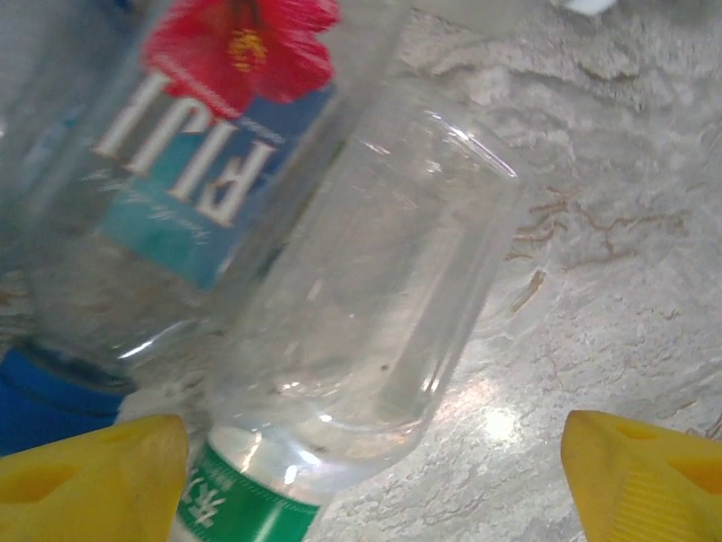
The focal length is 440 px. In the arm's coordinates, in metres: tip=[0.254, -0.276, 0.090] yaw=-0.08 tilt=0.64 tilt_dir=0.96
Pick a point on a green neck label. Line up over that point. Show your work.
Green neck label: at (227, 507)
Where the gripper would land: (348, 420)
Offset right in the image ~ -0.028 m
Offset up in the image ~ -0.021 m
Image right, in the arm's axes = (cos(yaw), sin(yaw)) = (cos(-0.08), sin(-0.08)) = (0.997, -0.080)
Image up, in the arm's axes = (-sin(yaw), cos(yaw)) = (0.080, 0.997)
Move = offset right * image right + offset up * image up = -0.028 * (0.997, -0.080) + (-0.021) * (0.080, 0.997) = (-0.030, -0.019) m
Target = tip + move = (0.254, -0.276) + (-0.030, -0.019) = (0.224, -0.295) m
Distance to move = sqrt((-0.030)**2 + (-0.019)**2) = 0.036 m
Already lined up (within 0.02 m)? 0.036 >= 0.02, so no
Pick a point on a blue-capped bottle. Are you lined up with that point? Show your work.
Blue-capped bottle: at (166, 202)
Where the gripper would land: (348, 420)
Offset right in the image ~ -0.043 m
Offset up in the image ~ 0.051 m
Image right, in the arm's axes = (cos(yaw), sin(yaw)) = (cos(-0.08), sin(-0.08)) = (0.997, -0.080)
Image up, in the arm's axes = (-sin(yaw), cos(yaw)) = (0.080, 0.997)
Move = offset right * image right + offset up * image up = -0.043 * (0.997, -0.080) + 0.051 * (0.080, 0.997) = (-0.039, 0.054) m
Target = tip + move = (0.254, -0.276) + (-0.039, 0.054) = (0.215, -0.222) m
Distance to move = sqrt((-0.039)**2 + 0.054**2) = 0.067 m
Lined up (within 0.02 m)? 0.067 >= 0.02, so no
